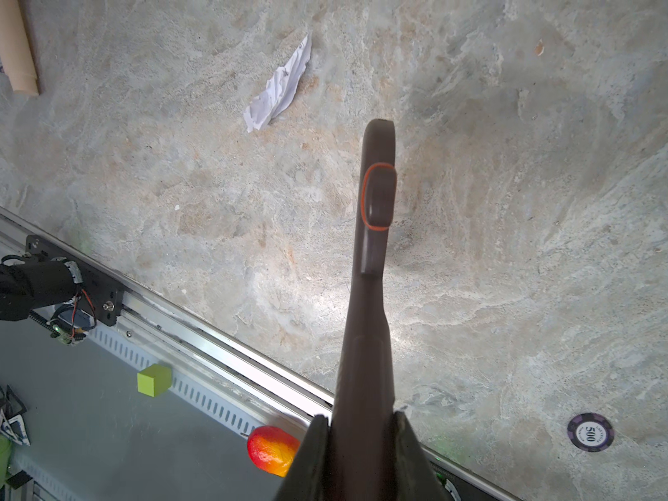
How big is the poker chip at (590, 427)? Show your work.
Actual size ≈ 4.0 cm
Endpoints: (590, 413), (590, 451)
Apparent size = 451 − 413 = 38 px
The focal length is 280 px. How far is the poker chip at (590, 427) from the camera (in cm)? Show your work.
Distance from the camera = focal length × actual size / apparent size = 280 × 4.0 / 38 = 29.5 cm
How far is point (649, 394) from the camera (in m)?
0.27
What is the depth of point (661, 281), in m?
0.26
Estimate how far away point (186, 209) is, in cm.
38.4
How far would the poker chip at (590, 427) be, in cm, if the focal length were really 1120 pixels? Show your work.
Distance from the camera = focal length × actual size / apparent size = 1120 × 4.0 / 38 = 117.9 cm
